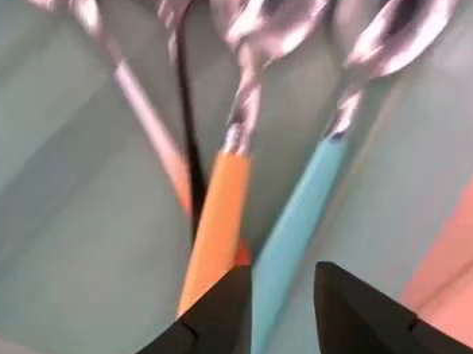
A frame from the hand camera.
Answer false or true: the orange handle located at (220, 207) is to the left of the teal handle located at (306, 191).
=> True
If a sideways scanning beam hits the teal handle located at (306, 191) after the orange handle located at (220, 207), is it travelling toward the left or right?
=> Right
